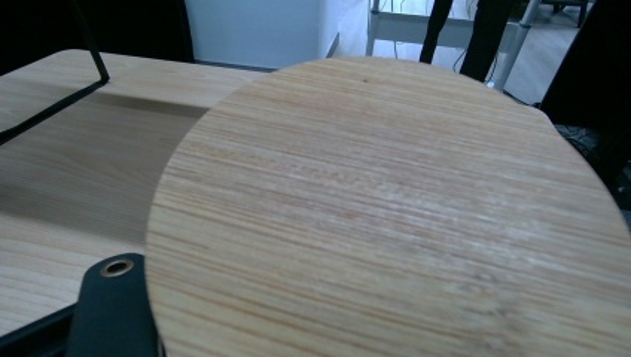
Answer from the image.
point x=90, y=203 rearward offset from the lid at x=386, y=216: 21.5 centimeters
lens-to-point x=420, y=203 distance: 6.5 centimeters
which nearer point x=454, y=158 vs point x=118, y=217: point x=454, y=158
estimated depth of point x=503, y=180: 6.8 centimeters
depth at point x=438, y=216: 6.4 centimeters
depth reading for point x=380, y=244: 6.0 centimeters
